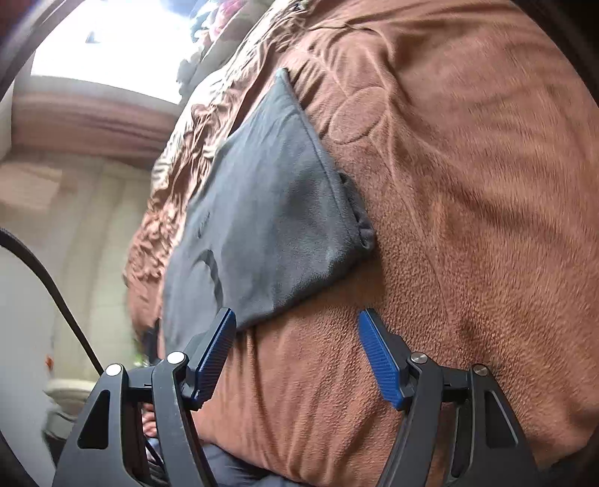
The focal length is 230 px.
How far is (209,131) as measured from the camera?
1.739 feet

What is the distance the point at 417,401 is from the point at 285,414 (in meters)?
0.153

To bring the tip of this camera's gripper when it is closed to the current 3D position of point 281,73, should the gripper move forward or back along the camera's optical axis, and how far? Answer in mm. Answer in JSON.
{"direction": "forward", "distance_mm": 149}

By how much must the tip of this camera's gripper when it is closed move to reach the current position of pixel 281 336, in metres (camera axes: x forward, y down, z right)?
(0.068, 0.034, -0.015)

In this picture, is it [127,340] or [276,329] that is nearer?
[276,329]

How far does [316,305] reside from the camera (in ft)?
0.565

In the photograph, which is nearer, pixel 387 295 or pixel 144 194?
pixel 387 295

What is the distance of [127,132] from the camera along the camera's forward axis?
1220 millimetres

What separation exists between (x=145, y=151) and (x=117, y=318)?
1198mm

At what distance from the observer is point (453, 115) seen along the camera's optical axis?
10.3cm

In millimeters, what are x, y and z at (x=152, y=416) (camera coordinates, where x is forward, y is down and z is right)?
(256, 253, -227)

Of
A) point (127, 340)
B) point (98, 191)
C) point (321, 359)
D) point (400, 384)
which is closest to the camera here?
point (400, 384)

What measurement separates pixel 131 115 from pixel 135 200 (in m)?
0.636

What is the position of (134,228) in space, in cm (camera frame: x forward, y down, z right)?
(130.0, -16.6, -107.0)

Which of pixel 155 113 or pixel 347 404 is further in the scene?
pixel 155 113

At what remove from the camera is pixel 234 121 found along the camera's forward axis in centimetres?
40.1

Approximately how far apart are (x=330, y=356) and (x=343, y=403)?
0.113ft

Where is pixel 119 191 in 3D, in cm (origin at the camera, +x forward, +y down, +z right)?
(138.4, -46.9, -134.2)

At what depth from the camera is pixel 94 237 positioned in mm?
1101

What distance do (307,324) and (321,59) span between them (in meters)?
0.292

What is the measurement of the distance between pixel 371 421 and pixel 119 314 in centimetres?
132.2

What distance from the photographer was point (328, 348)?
152 mm

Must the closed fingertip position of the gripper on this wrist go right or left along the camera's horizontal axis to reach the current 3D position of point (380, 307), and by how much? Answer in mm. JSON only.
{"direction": "right", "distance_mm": 46}

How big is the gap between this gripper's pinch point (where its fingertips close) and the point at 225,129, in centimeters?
46.5

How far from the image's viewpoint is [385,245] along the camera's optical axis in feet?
0.441

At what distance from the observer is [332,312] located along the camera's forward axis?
0.158 meters

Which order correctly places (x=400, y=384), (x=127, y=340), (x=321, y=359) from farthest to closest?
(x=127, y=340) > (x=321, y=359) > (x=400, y=384)
